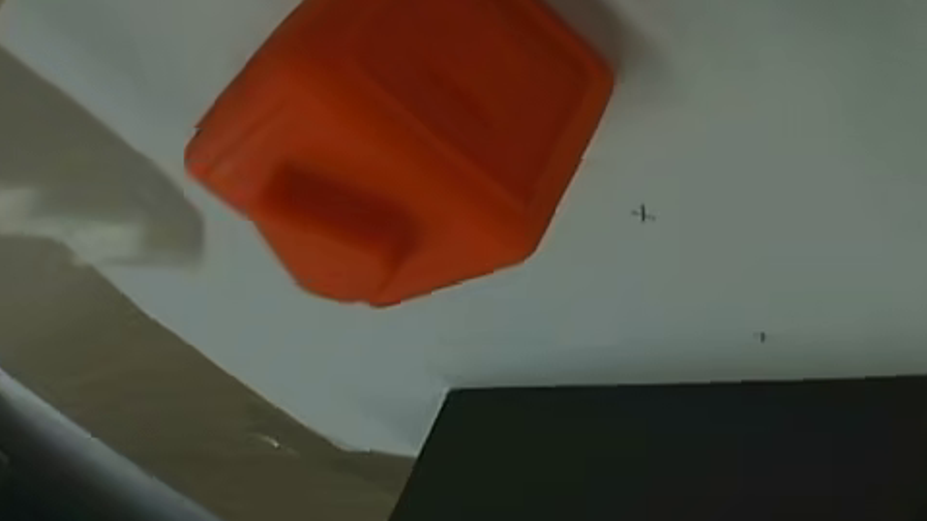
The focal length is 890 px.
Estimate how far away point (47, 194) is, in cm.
27.6
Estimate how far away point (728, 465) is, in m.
0.19
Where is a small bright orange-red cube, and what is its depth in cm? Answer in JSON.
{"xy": [405, 128], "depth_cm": 11.0}
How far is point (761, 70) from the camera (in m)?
0.12
